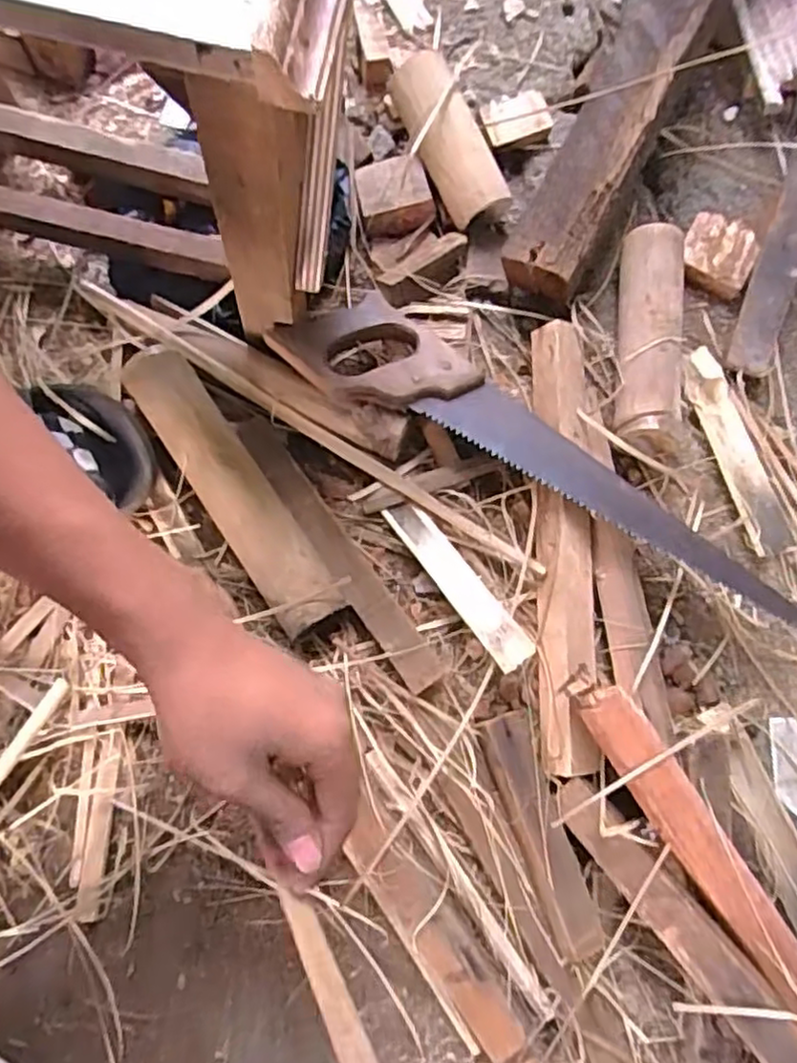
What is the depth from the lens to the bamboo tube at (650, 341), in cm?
54.6
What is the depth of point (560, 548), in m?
0.493
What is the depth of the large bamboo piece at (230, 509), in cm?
50.2
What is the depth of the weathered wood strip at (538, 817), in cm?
46.8
